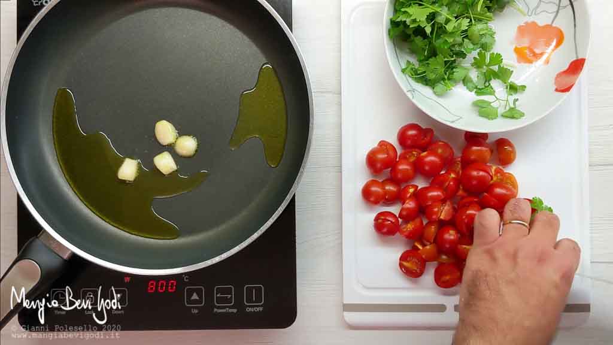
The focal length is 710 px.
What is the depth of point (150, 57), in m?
0.648
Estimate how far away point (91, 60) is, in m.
0.653
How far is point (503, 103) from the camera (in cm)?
63.7
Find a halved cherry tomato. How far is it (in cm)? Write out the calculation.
Pixel: (497, 196)
Edge pixels: (479, 203), (513, 189)
Apparent size = sqrt((513 - 479)^2 + (203 - 189)^2) = 37 px
Actual size: about 3.3 cm
Depth = focal length * actual size / apparent size = 710 * 3.3 / 37 = 63.3 cm
